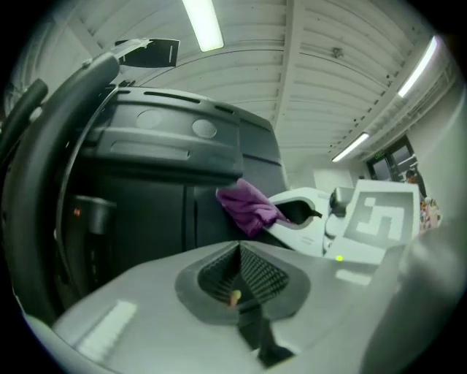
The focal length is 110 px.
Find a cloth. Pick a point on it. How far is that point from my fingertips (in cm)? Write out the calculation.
Where the fingertips would meet: pixel (242, 237), depth ≈ 11.0 cm
Cloth: pixel (249, 207), depth ≈ 16.3 cm
Forward = object depth - fingertip depth = 16.3 - 11.0 = 5.3 cm
Right of the fingertips ≈ 1.3 cm
Down from the fingertips ≈ -2.3 cm
Straight-line distance = sqrt(forward^2 + right^2 + down^2) = sqrt(5.3^2 + 1.3^2 + (-2.3)^2) = 5.9 cm
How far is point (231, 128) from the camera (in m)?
0.14
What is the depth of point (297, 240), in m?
0.11
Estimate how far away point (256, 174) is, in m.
0.26
